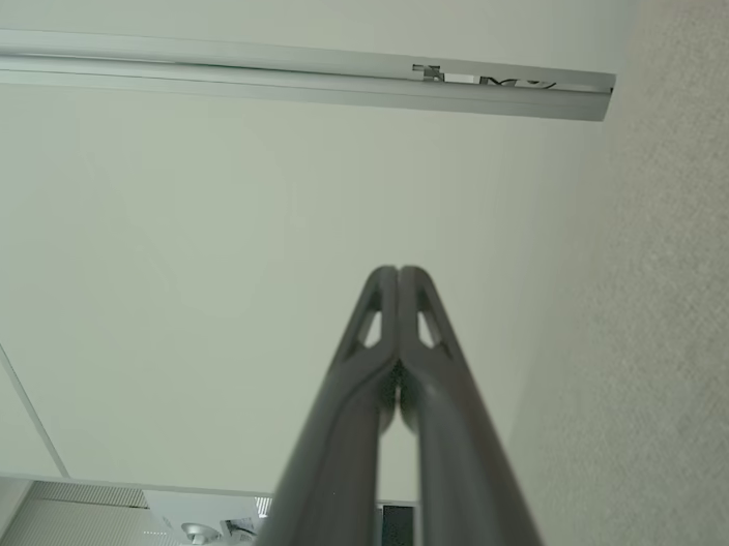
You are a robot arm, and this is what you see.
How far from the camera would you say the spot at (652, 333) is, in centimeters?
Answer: 26.1 cm
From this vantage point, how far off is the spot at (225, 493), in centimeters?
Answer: 130.7 cm
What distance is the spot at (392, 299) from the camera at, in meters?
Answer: 0.092 m
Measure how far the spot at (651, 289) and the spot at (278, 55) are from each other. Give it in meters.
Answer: 0.551 m
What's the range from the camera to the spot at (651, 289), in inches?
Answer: 10.4 in
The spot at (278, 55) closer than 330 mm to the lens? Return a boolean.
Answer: False
